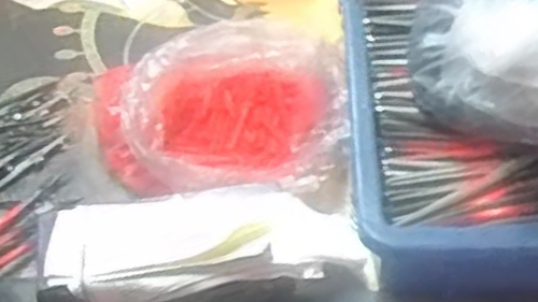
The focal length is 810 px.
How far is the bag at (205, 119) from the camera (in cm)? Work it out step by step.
Opposite edges: (94, 108), (345, 108)
Physical span: about 17.0 cm
Span in pixels = 345 - 94 = 251 px
Distance = focal length * physical span / span in pixels = 810 * 17.0 / 251 = 54.9 cm
